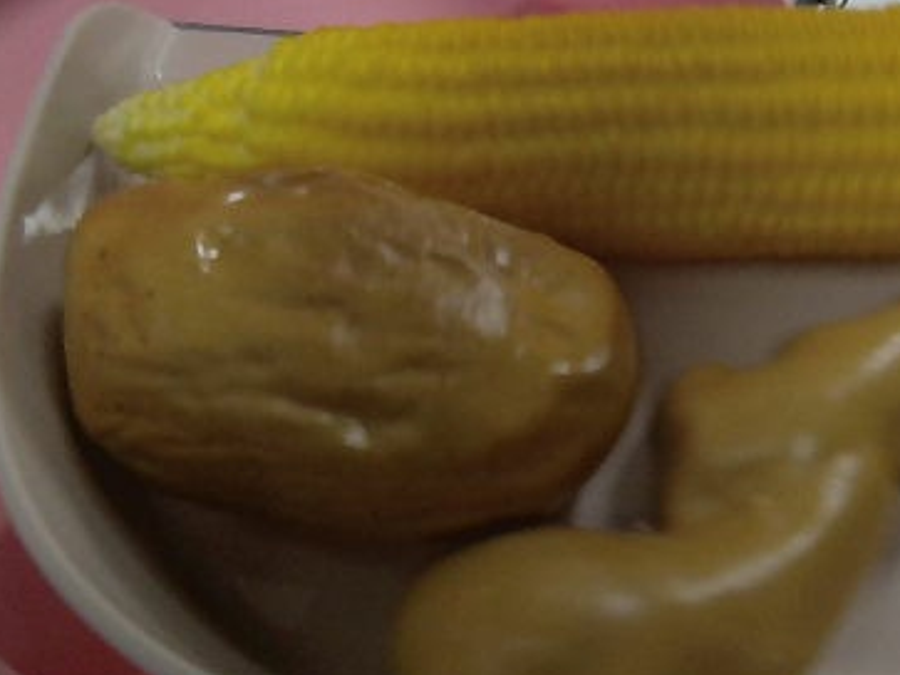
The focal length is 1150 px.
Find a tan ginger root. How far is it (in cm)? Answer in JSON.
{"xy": [566, 643], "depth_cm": 14.5}
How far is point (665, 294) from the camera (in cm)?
19.3
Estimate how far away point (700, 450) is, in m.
0.166
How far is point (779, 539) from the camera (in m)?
0.159
